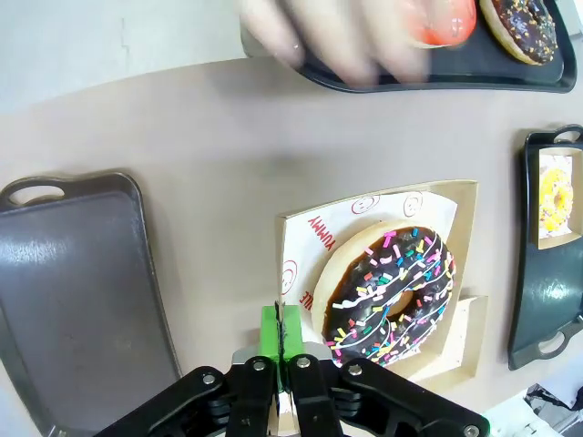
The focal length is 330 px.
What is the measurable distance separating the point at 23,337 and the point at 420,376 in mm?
570

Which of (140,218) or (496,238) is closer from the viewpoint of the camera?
(140,218)

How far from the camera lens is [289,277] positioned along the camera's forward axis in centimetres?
15.3

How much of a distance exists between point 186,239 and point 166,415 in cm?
28.5

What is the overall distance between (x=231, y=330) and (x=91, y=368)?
0.20 metres

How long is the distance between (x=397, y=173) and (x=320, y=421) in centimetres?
34.3

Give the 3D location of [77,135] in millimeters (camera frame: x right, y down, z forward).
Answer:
(-235, -102, 313)

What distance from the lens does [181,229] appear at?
0.35 m

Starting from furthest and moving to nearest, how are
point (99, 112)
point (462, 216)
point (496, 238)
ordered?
1. point (496, 238)
2. point (99, 112)
3. point (462, 216)

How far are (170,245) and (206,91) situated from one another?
17.2cm

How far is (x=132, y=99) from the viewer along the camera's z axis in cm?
31.8

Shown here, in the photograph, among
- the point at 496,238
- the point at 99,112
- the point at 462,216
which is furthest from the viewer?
the point at 496,238

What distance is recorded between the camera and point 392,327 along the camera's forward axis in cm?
17.3

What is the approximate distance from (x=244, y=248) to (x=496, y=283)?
375 millimetres

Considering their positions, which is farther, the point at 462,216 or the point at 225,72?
the point at 225,72

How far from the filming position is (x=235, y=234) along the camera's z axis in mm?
356

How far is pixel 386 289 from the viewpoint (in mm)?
160

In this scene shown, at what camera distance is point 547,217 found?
1.246 ft

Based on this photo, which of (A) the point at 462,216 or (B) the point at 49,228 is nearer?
(A) the point at 462,216

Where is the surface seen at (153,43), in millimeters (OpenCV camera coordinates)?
(-166, -228, 348)

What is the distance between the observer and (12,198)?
1.003 feet

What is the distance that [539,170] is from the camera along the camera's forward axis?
369 mm

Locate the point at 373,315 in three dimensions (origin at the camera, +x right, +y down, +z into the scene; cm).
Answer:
(4.6, 4.7, 16.3)
